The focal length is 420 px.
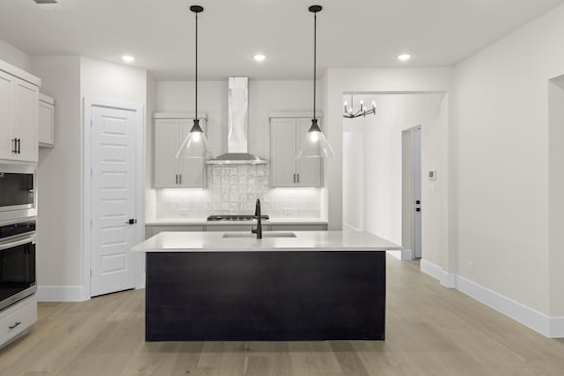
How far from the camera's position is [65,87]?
4.98 m

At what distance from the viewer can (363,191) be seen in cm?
1032

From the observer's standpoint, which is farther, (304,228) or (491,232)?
(304,228)

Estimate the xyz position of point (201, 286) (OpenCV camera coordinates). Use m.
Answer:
(-0.71, 0.87, 3.63)

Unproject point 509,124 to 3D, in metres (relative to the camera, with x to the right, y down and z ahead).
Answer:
(2.40, -0.67, 4.52)

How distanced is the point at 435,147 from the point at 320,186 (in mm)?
1771

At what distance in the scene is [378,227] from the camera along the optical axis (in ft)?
29.4

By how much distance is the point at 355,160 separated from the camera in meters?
11.1

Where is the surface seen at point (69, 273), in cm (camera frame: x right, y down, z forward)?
(-258, 103, 495)

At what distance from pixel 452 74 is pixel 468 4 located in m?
2.04

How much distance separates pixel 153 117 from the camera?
597 centimetres

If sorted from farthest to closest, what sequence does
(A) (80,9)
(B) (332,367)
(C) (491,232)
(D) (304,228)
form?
(D) (304,228)
(C) (491,232)
(A) (80,9)
(B) (332,367)

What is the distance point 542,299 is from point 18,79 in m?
5.16

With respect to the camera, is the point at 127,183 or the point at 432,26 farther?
the point at 127,183

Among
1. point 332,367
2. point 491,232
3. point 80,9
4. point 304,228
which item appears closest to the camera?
point 332,367

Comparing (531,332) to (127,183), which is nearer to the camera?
(531,332)

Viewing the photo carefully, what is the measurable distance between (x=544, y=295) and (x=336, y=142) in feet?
9.39

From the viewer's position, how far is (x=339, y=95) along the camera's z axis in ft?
18.5

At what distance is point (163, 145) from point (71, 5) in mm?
2477

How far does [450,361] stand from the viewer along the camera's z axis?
10.7 ft

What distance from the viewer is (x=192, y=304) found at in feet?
11.9

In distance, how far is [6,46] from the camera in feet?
15.0

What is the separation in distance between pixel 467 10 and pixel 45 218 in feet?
16.6
